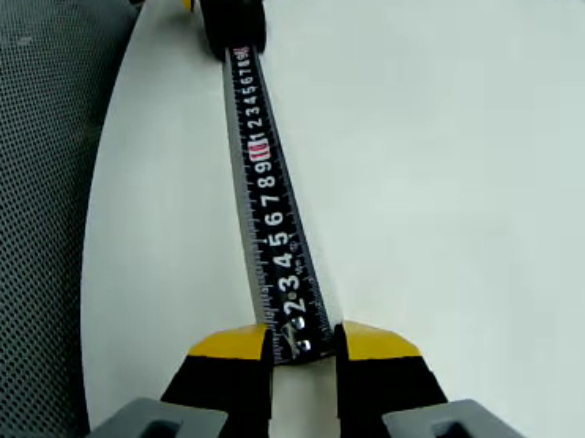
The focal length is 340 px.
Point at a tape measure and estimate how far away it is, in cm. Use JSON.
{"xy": [279, 267], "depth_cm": 13.2}
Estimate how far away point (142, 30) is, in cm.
28.8
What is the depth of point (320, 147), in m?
0.184
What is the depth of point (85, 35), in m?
0.236
